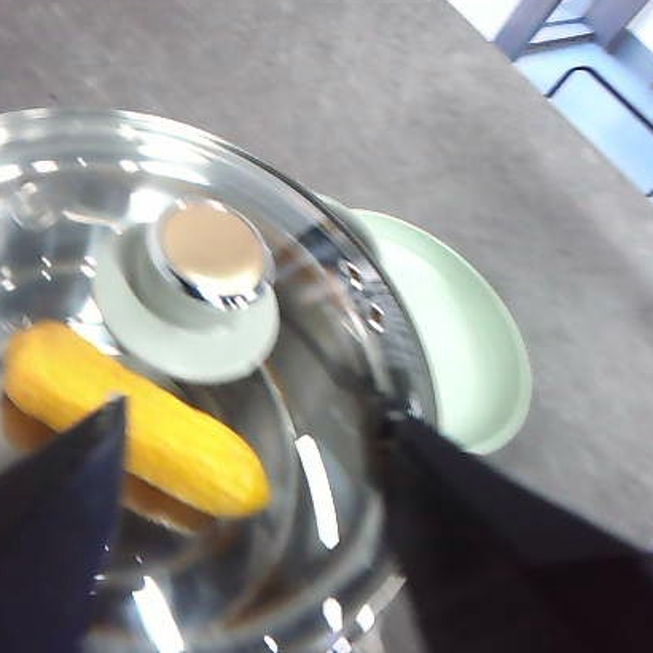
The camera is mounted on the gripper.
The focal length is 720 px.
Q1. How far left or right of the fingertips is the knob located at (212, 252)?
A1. Left: 1.2 cm.

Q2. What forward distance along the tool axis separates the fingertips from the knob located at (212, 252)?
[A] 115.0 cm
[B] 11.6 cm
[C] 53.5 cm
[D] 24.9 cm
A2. [B]

